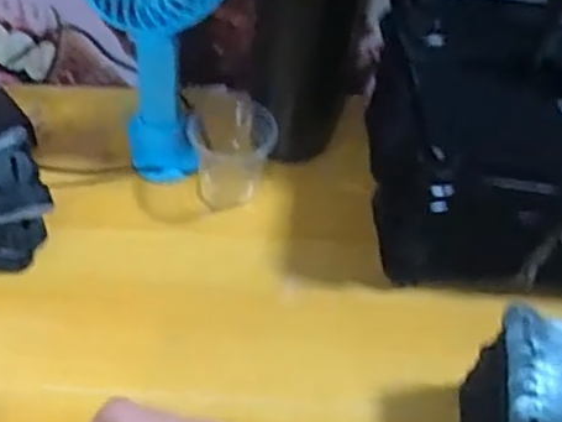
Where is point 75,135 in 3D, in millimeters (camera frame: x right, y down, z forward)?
(-183, -67, 602)

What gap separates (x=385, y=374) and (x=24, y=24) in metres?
0.446

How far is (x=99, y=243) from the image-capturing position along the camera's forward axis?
1.699ft

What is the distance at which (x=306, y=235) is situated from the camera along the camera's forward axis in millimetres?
550

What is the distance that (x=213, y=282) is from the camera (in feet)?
1.686

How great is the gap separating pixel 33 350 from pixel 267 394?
0.528ft

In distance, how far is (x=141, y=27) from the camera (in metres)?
0.503

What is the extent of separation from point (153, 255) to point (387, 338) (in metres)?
0.179

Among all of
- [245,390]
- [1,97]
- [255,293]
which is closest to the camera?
[245,390]

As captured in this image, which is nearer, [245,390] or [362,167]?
[245,390]

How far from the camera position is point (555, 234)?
0.496m

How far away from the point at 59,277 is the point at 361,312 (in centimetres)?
21.7

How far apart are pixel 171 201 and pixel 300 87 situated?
135 mm

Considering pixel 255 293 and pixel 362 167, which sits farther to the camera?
pixel 362 167

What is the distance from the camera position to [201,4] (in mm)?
510

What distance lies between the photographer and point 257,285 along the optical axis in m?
0.516

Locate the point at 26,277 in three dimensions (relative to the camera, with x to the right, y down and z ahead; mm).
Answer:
(-186, 49, 484)

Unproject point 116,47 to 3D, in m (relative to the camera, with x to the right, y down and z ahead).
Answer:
(-0.156, -0.153, 0.649)

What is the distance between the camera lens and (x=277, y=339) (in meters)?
0.488

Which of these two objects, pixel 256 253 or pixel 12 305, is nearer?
pixel 12 305

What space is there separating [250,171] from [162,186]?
0.073 meters

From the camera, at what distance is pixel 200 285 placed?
513 millimetres

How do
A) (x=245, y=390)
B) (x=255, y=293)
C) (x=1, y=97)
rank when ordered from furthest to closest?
(x=1, y=97) → (x=255, y=293) → (x=245, y=390)
